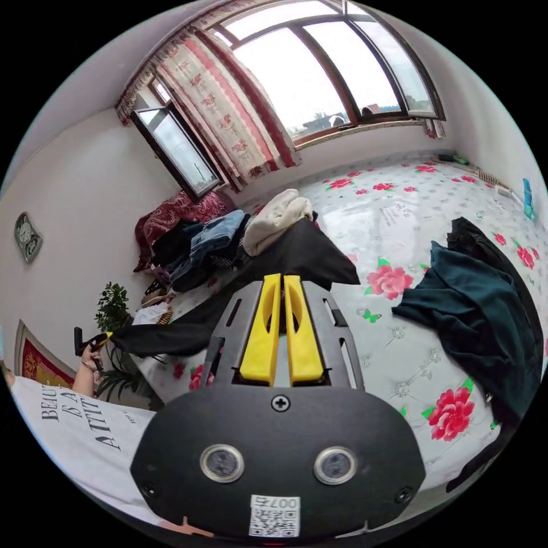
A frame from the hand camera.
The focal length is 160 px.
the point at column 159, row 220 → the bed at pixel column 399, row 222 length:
2.15 m.
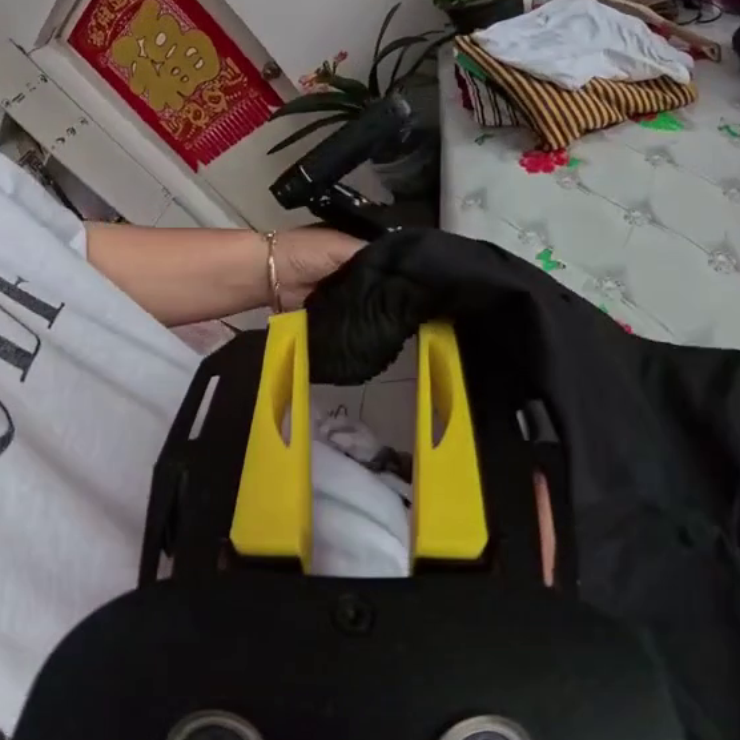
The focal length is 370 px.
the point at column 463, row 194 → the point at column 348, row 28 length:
1.14 m.
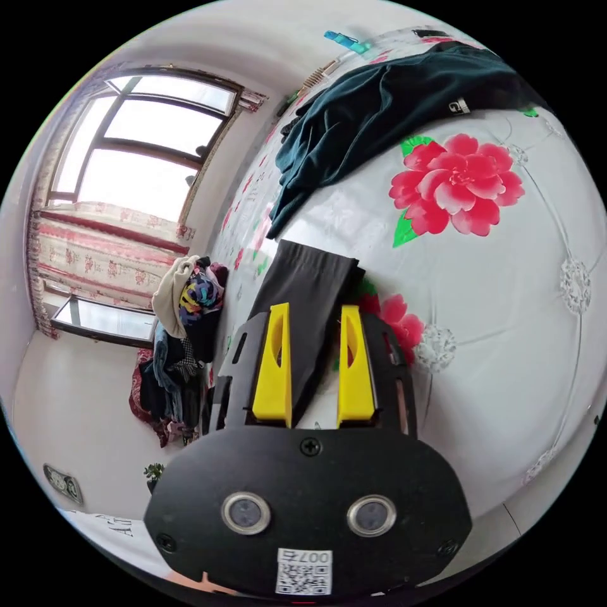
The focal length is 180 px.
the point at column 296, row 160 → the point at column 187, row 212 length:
1.80 m.
